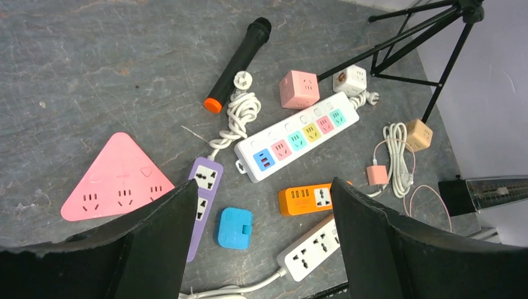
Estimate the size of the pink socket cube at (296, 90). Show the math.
Physical size: about 8.0 cm
Edges: (279, 90), (318, 90)
Size in the image = 318 - 279 = 39 px
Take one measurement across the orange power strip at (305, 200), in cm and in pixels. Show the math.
Physical size: about 4.9 cm
Edges: (304, 186), (307, 213)
Size in the image = sqrt((307 - 304)^2 + (213 - 186)^2) = 27 px
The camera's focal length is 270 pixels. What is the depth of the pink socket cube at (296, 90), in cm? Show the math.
Depth = focal length * physical size / size in the image = 270 * 8.0 / 39 = 55.4 cm
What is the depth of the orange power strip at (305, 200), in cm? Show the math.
Depth = focal length * physical size / size in the image = 270 * 4.9 / 27 = 49.0 cm
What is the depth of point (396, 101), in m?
0.739
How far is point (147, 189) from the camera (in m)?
0.392
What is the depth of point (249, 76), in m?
0.500
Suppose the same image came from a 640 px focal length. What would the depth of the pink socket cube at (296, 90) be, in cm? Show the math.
Depth = focal length * physical size / size in the image = 640 * 8.0 / 39 = 131.3 cm
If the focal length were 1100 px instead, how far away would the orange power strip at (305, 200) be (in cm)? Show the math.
Depth = focal length * physical size / size in the image = 1100 * 4.9 / 27 = 199.6 cm
